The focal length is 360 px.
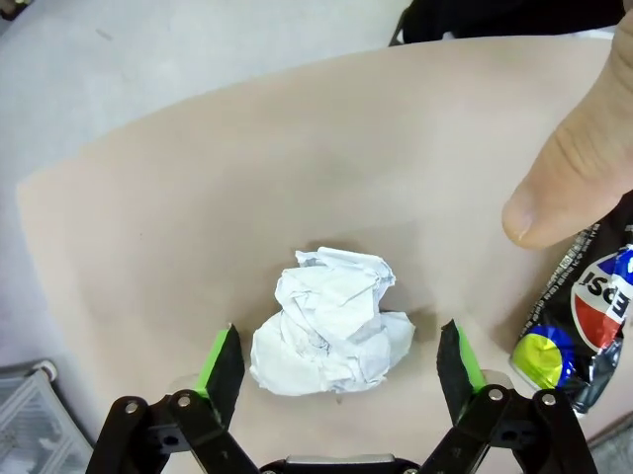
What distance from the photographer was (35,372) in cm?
102.7

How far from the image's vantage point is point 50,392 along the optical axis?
101.2 cm

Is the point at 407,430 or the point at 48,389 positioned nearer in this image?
the point at 407,430

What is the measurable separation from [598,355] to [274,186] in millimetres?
148

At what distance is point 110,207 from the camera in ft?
0.44

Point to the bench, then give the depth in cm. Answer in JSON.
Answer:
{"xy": [179, 189], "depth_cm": 13.3}

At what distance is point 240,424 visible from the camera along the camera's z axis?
15.9 cm

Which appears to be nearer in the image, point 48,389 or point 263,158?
point 263,158

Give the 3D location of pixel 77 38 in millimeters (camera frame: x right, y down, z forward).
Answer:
(-818, -688, 860)

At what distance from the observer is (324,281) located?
0.402ft

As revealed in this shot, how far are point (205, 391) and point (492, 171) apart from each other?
0.14m

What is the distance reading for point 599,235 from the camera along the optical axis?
0.412 ft

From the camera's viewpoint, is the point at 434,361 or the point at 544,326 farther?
the point at 434,361

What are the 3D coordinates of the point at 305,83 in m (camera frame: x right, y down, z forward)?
(-0.006, -0.060, 0.126)

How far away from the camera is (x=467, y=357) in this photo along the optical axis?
0.11 meters

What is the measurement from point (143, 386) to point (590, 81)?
26.8 cm

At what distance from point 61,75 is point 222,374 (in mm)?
1292

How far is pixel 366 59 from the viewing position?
0.408 feet
